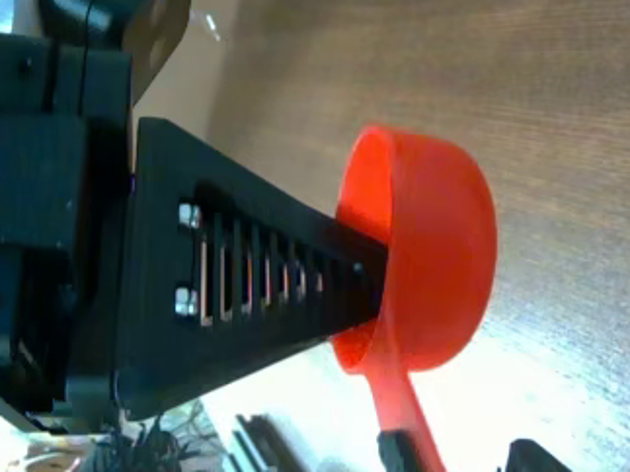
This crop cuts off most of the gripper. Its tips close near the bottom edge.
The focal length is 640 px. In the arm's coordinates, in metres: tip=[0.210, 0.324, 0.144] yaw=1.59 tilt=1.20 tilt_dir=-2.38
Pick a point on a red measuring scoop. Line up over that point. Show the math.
Red measuring scoop: pixel (416, 196)
Spot straight below the gripper: (449, 467)
Gap right in the image ≈ -0.019 m
Gap up in the image ≈ 0.057 m
Image right, in the arm's axes = (cos(yaw), sin(yaw)) = (cos(1.59), sin(1.59)) = (-0.019, 1.000)
Image up, in the arm's axes = (-sin(yaw), cos(yaw)) = (-1.000, -0.019)
Move = gap right * image right + gap up * image up = -0.019 * (-0.019, 1.000) + 0.057 * (-1.000, -0.019) = (-0.057, -0.020) m
Goal = tip + move = (0.210, 0.324) + (-0.057, -0.020) = (0.153, 0.304) m
Distance to move = sqrt((-0.057)^2 + (-0.020)^2) = 0.060 m
Lined up already (within 0.02 m)? 0.060 >= 0.02, so no
